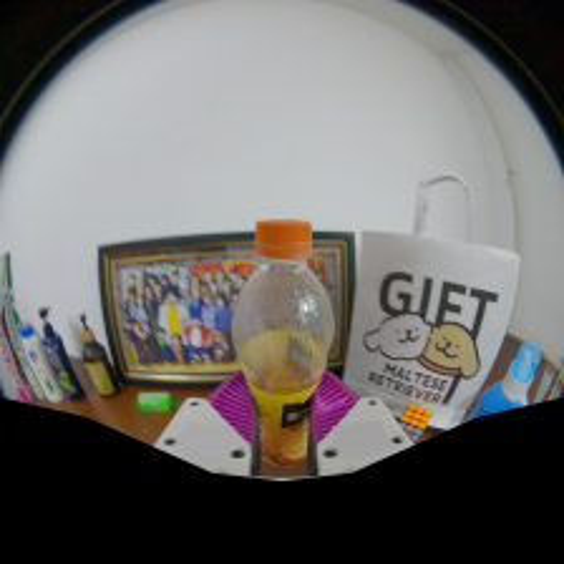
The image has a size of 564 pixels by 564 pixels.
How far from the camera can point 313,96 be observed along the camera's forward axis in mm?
469

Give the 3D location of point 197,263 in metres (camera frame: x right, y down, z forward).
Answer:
(-0.186, -0.038, 0.452)

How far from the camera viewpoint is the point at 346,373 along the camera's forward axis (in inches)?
16.87

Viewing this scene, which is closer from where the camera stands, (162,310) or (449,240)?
(449,240)

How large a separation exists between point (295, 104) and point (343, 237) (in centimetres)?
41.1

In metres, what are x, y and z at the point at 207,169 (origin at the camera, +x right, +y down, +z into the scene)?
(-0.182, -0.267, 0.460)

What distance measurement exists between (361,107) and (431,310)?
63.7 centimetres

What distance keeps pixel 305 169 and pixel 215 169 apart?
22.6 centimetres

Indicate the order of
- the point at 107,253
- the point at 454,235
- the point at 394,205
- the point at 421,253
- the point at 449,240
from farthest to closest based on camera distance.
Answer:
the point at 454,235
the point at 394,205
the point at 107,253
the point at 421,253
the point at 449,240

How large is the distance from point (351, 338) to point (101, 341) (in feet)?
2.20

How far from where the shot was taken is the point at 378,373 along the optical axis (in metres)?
0.37

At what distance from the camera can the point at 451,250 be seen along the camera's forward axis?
0.26 m

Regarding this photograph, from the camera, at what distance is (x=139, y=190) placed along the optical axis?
0.43 meters

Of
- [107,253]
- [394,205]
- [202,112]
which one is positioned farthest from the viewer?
[394,205]

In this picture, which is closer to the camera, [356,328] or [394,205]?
[356,328]

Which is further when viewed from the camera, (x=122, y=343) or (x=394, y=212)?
(x=394, y=212)

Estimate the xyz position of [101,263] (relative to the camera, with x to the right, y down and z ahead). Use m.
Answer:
(-0.422, -0.041, 0.377)

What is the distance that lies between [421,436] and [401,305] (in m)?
0.27

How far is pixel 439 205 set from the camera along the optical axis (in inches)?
23.47

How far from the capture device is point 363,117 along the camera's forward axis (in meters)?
0.51

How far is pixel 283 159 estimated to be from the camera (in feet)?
1.61

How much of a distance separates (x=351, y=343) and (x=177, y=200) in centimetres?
50.5

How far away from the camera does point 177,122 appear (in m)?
0.41
